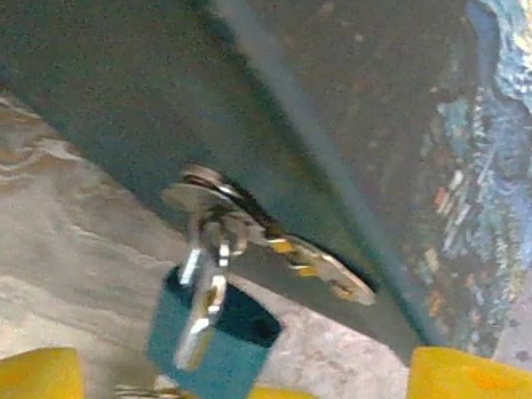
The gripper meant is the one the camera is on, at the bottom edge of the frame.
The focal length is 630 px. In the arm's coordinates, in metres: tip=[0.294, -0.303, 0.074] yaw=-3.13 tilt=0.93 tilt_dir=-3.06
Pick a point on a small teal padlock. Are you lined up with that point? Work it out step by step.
Small teal padlock: pixel (221, 358)
Where the gripper would land if lowered vertically: (10, 256)
Offset right in the picture ≈ 0.016 m
Offset up in the picture ≈ -0.015 m
Picture right, in the arm's axes = (cos(yaw), sin(yaw)) = (cos(-3.13), sin(-3.13)) = (-1.000, -0.012)
Picture up, in the arm's axes = (-sin(yaw), cos(yaw)) = (0.012, -1.000)
Move = offset right × picture right + offset up × picture up = 0.016 × (-1.000, -0.012) + (-0.015) × (0.012, -1.000) = (-0.016, 0.015) m
Target = tip + move = (0.294, -0.303) + (-0.016, 0.015) = (0.278, -0.288) m
Length of the move = √((-0.016)² + 0.015²) = 0.022 m
Lined up (within 0.02 m)? 0.022 ≥ 0.02, so no
